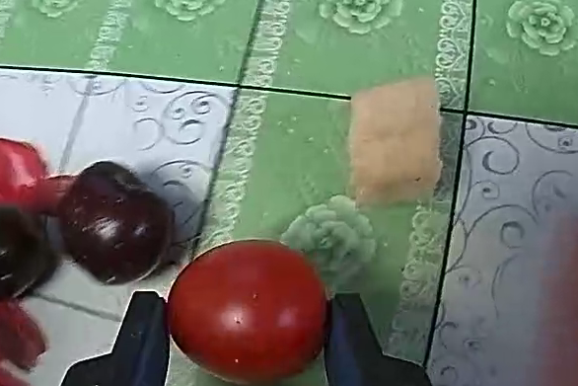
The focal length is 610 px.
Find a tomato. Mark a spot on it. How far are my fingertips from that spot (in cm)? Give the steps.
Where the fingertips would meet: pixel (247, 321), depth: about 12.9 cm
Tomato: pixel (245, 310), depth: about 11.1 cm
Forward = object depth - fingertip depth = 11.1 - 12.9 = -1.8 cm
Right of the fingertips: about -0.1 cm
Down from the fingertips: about -0.7 cm
Distance = sqrt(forward^2 + right^2 + down^2) = sqrt((-1.8)^2 + (-0.1)^2 + (-0.7)^2) = 1.9 cm
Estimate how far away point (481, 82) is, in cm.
14.9
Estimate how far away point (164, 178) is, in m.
0.161
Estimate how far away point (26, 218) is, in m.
0.151
